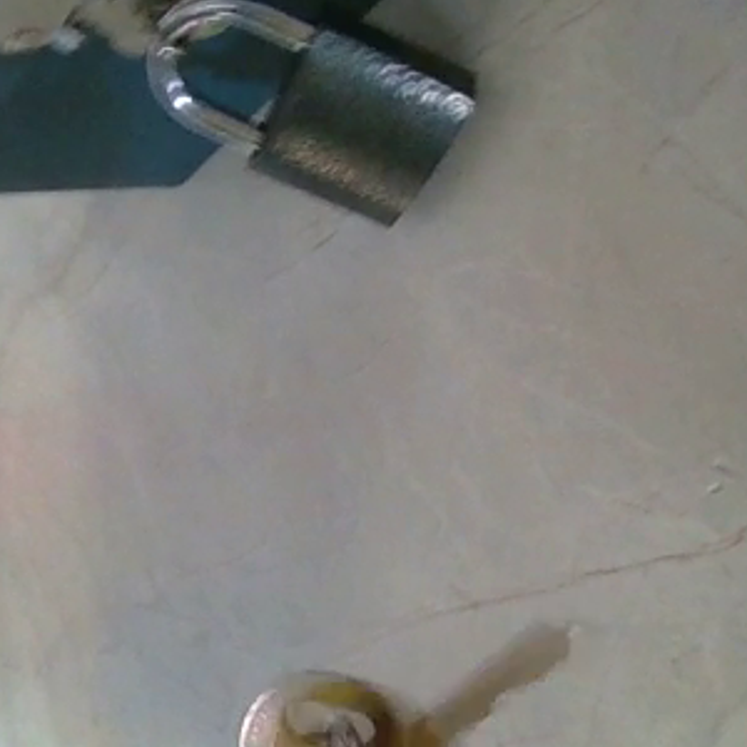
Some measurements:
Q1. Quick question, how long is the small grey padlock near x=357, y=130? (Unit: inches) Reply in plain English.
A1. At full length, the small grey padlock near x=357, y=130 measures close to 1.9 inches.

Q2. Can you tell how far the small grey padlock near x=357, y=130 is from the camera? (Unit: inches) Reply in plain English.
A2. Relative to the camera, the small grey padlock near x=357, y=130 sits at a depth of 6.2 inches.

